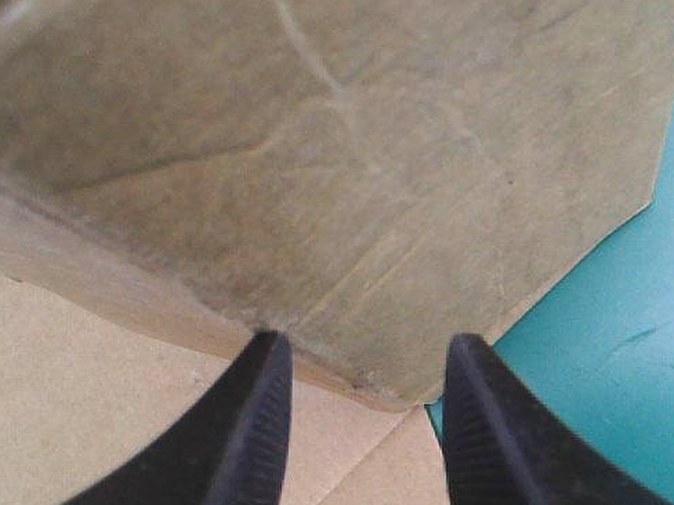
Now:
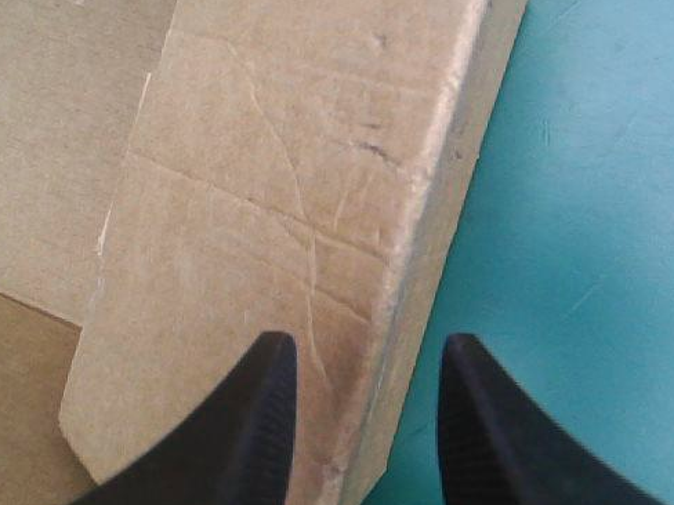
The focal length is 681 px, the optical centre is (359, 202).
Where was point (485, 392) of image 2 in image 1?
on the gripper
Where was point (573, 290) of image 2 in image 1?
out of view
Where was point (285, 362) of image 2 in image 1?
on the gripper
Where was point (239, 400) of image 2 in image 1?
on the gripper
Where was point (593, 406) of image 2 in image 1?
out of view
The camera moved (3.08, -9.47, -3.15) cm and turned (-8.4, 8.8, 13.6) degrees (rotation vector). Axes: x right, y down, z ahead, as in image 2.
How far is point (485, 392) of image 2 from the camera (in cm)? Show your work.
Same point in image 1: it moves with the camera, so can't triangulate
Depth by eye ≈ 9.6 cm
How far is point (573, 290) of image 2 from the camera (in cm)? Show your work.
Same point in image 1: out of view, so can't triangulate
Depth by eye ≈ 23.9 cm
